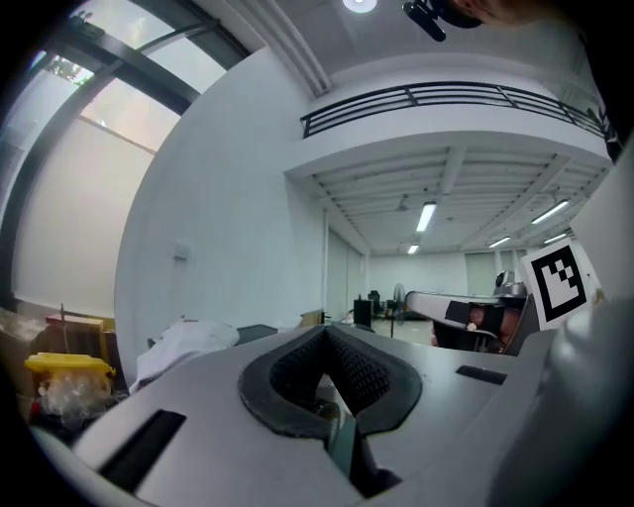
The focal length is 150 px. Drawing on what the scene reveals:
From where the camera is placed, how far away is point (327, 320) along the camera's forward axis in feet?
7.182

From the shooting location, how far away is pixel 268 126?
1.402 m

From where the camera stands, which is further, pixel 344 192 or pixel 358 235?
pixel 358 235

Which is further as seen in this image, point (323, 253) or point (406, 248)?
point (406, 248)

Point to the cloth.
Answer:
[182,341]

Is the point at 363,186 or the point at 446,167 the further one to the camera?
the point at 363,186

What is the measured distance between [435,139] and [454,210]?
2231mm

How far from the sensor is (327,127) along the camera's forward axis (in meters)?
1.719

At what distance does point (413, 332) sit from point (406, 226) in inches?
112.91

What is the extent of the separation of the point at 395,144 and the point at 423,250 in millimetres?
5166

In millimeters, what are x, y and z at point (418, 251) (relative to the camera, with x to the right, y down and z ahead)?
(3711, -47, 5173)

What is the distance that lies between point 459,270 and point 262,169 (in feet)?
22.271

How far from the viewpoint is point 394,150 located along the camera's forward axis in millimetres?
1235

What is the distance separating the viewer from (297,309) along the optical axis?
1.792 metres

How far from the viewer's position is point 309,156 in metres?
1.513

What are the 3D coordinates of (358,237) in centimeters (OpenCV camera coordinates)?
(108.3, -44.7, 434.9)

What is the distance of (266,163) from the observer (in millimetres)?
1411

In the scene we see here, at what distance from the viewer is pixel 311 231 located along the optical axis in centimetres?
219.2
